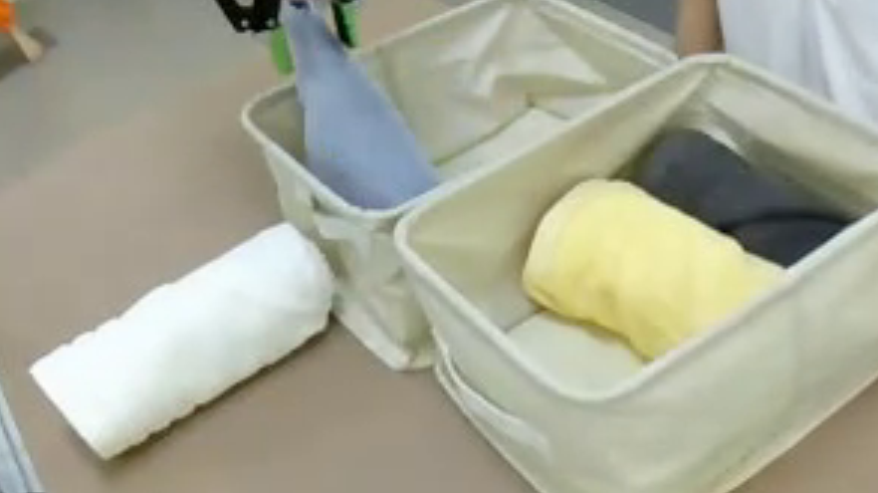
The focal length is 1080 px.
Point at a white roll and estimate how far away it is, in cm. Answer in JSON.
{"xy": [216, 327], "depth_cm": 74.6}
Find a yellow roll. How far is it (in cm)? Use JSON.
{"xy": [625, 267], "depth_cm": 68.2}
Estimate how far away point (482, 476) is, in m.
0.69
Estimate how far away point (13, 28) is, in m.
3.40
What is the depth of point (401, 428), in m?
0.73
